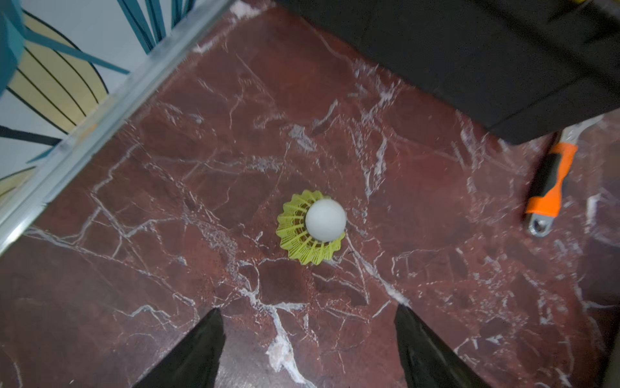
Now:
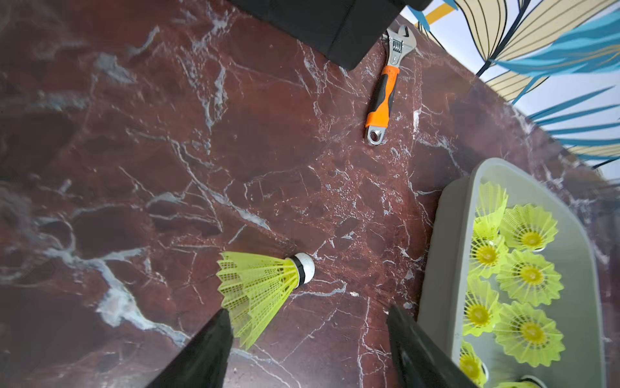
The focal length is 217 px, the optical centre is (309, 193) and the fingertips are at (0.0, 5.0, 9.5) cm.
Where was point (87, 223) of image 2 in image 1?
[268, 271]
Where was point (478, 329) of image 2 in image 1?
out of view
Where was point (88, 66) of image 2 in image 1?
[285, 135]
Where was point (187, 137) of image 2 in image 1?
[348, 204]
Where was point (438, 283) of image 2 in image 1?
out of view
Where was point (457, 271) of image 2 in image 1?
out of view
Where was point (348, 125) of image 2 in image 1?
[504, 207]
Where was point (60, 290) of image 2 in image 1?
[245, 326]
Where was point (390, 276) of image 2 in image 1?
out of view
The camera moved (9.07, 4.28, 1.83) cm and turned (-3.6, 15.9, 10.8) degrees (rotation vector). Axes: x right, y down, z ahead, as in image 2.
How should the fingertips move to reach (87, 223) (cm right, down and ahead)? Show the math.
Same point in image 1: (268, 271)
Lens distortion: small
Corrected for the turn = (268, 271) rotated by (3.6, -15.9, -10.8) degrees = (218, 274)
Parallax in x = 218 - 87 = 131 px
Pixels from centre = 218 - 309 = -91 px
Depth = (focal length * move right - pixels from centre * move ahead) / parallax = (217 * 9.07 - (-91) * 1.83) / 131 = (1968.19 - (-166.53)) / 131 = 2134.72 / 131 = 16.3 cm
Right of the camera: about -16.8 cm
Down from the camera: about 2.1 cm
From the fingertips = (right, down, depth) - fingertips = (-16.8, 2.1, 16.3) - (0.0, 5.0, 9.5) = (-16.8, -2.9, 6.8) cm
Between the fingers? no
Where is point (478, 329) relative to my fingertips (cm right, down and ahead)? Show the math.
Same point in image 1: out of view, so can't triangulate
Depth: about 24.3 cm
Right of the camera: about 18.9 cm
Down from the camera: about 14.3 cm
From the fingertips = (right, down, depth) - fingertips = (18.9, 14.3, 24.3) - (0.0, 5.0, 9.5) = (18.9, 9.3, 14.8) cm
Between the fingers? no
